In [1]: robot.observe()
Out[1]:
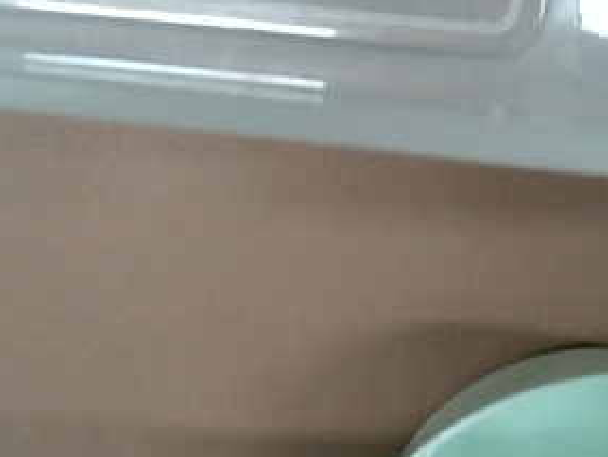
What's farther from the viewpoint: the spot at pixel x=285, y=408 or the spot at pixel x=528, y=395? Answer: The spot at pixel x=285, y=408
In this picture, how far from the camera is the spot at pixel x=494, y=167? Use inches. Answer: 7.0 inches
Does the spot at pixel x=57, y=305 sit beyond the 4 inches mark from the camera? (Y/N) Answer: Y
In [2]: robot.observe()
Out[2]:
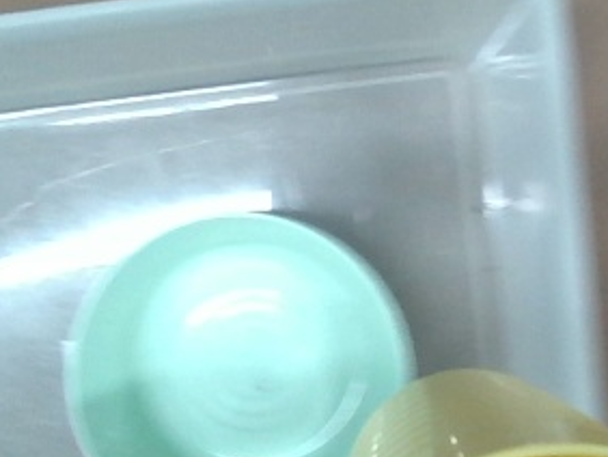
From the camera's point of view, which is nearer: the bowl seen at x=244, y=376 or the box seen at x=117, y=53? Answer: The box
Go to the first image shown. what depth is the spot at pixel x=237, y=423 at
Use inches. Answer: 7.8 inches
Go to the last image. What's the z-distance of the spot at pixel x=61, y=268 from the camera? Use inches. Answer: 13.5 inches
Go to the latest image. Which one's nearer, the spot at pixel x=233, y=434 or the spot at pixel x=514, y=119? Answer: The spot at pixel x=514, y=119
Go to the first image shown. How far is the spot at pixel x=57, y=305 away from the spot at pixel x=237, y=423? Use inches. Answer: 2.0 inches
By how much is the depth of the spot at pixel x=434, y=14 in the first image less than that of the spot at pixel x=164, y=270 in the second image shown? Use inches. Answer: 6.5 inches
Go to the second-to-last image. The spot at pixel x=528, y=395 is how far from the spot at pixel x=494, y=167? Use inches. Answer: 2.0 inches
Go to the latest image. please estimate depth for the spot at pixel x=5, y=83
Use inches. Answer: 12.1 inches
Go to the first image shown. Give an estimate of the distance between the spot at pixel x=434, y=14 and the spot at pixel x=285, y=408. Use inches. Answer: 3.7 inches
